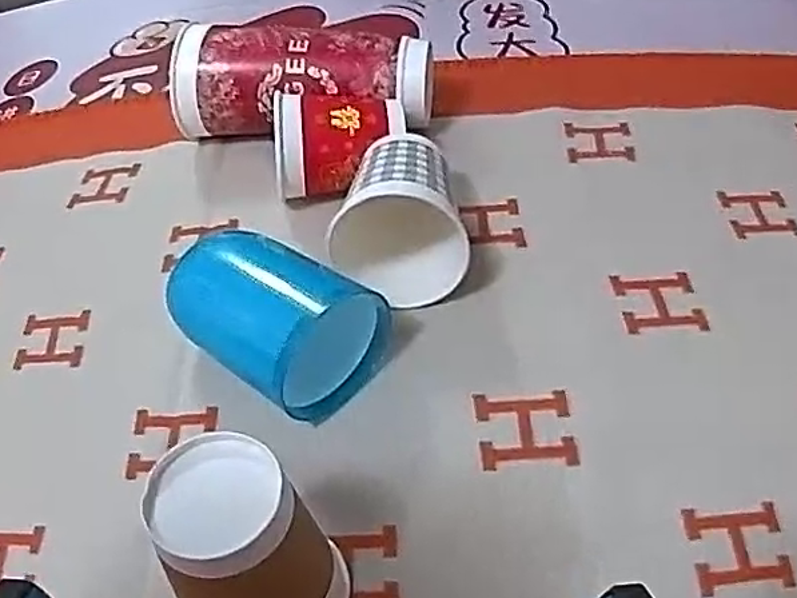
**Looking at the blue plastic cup seen at (289, 323), how wide is it? Roughly is fine. Tell me briefly.**
That'd be about 3 inches.

**Length of the blue plastic cup seen at (289, 323) (longest side)? Roughly is fine. Tell me briefly.**
That's around 5 inches.

**please estimate depth for the blue plastic cup seen at (289, 323)
Roughly is fine. Tell me briefly.**
Close to 15 inches.

**In this image, which is closer: the brown paper cup seen at (259, 582) or the tall red patterned cup seen at (230, 71)? Tell me briefly.**
That would be the brown paper cup.

